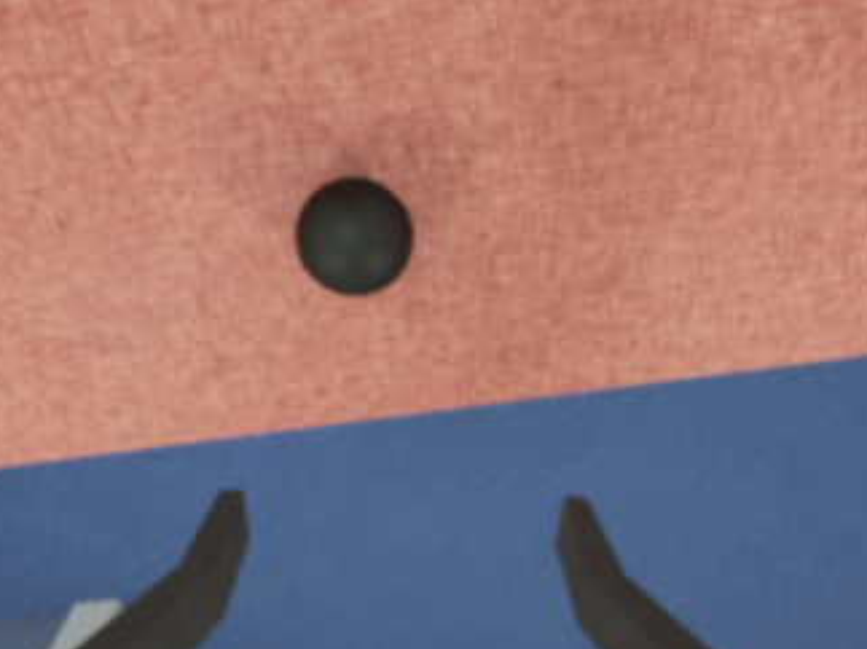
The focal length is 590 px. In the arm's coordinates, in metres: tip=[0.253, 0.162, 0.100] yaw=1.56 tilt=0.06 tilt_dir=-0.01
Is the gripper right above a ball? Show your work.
Ball: at (352, 237)
Going straight down, the gripper lands at: (409, 237)
Offset right in the picture ≈ -0.029 m
Offset up in the picture ≈ 0.007 m
Picture right, in the arm's axes = (cos(yaw), sin(yaw)) = (cos(1.56), sin(1.56)) = (0.011, 1.000)
Picture up, in the arm's axes = (-sin(yaw), cos(yaw)) = (-1.000, 0.011)
Move = offset right · picture right + offset up · picture up = -0.029 · (0.011, 1.000) + 0.007 · (-1.000, 0.011) = (-0.007, -0.029) m
Goal = tip + move = (0.253, 0.162) + (-0.007, -0.029) = (0.246, 0.133) m
Length of the move = √((-0.007)² + (-0.029)²) = 0.030 m
Lined up (within 0.02 m)? 0.030 ≥ 0.02, so no
